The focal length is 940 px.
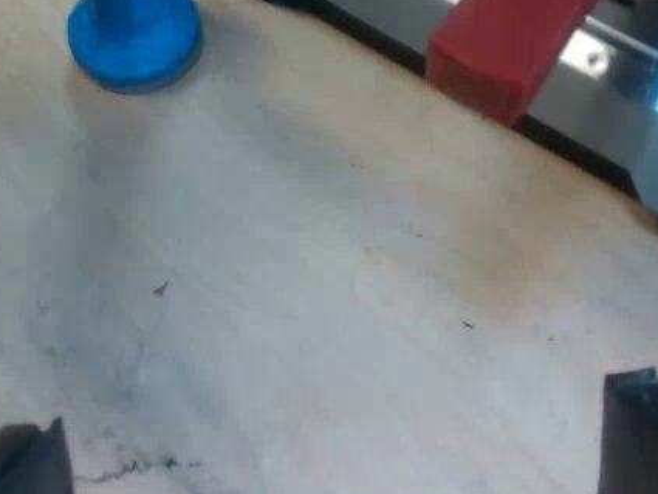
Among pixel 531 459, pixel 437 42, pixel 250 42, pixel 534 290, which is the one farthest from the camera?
pixel 250 42

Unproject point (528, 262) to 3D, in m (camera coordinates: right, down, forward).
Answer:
(0.068, 0.005, 0.324)

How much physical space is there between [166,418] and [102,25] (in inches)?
5.76

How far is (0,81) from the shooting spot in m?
0.368

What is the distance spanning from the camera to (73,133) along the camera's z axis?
0.356m

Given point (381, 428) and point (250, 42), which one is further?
point (250, 42)

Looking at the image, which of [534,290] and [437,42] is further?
[534,290]

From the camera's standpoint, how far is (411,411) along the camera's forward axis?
0.988 ft

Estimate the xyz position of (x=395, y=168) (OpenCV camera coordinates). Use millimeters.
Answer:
(24, -29, 343)

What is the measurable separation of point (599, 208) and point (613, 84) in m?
0.054

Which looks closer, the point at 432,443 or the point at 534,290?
the point at 432,443

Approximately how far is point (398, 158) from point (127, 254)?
10.3 centimetres

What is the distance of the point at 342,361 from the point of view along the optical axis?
310 mm

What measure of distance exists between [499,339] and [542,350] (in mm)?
14

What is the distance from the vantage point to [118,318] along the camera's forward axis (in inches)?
12.58

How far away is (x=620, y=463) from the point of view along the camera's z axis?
0.106 meters

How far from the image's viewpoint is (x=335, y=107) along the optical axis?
0.357 metres

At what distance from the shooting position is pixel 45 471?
0.352 ft

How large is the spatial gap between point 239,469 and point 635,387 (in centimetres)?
20.8

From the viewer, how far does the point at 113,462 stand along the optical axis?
0.297 metres

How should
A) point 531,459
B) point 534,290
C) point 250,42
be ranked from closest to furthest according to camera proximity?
1. point 531,459
2. point 534,290
3. point 250,42

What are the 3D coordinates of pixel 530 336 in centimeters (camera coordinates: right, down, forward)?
(6.6, 2.9, 31.1)

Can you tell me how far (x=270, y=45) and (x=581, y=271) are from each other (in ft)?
0.485
